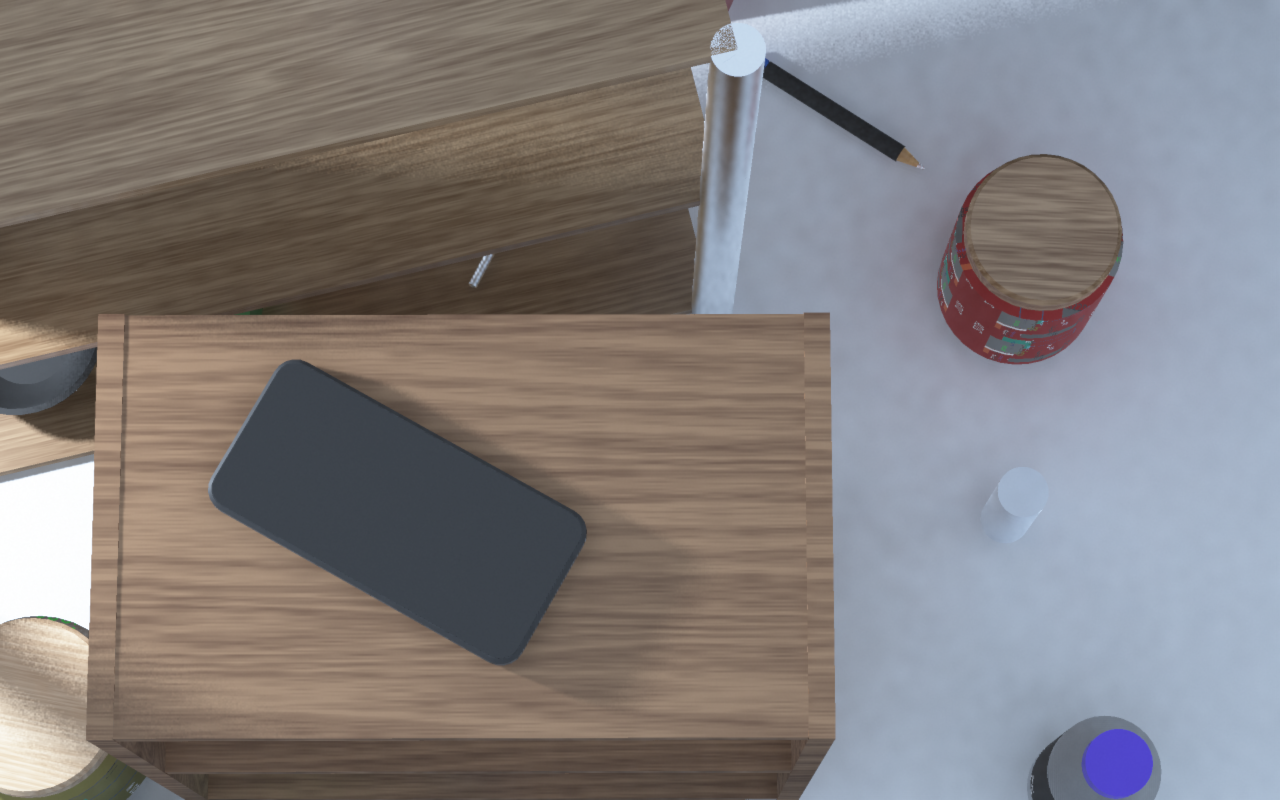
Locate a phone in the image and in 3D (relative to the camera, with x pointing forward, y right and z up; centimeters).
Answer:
(398, 512), at (134.3, -9.5, -4.4)

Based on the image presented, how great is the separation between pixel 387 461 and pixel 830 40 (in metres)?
0.465

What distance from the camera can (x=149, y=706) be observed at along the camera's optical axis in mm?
1336

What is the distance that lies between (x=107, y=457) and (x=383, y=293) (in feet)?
1.131

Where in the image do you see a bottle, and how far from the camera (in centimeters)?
(1097, 764), 150.6 centimeters

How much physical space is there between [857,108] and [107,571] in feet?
1.734

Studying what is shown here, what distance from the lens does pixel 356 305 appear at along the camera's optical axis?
1679 mm

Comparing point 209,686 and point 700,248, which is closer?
point 209,686

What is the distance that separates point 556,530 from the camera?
134.2 cm

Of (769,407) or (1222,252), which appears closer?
(769,407)

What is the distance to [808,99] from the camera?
170.0cm

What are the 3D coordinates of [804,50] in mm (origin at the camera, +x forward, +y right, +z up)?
(1714, 83, 176)

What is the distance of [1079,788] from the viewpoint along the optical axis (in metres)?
1.528

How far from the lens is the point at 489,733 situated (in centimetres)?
133.5

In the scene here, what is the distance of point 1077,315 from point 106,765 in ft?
1.620

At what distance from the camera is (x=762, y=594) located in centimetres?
134.5

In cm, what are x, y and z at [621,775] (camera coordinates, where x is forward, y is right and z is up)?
(163.2, -0.9, -18.0)

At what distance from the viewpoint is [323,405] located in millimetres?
1351
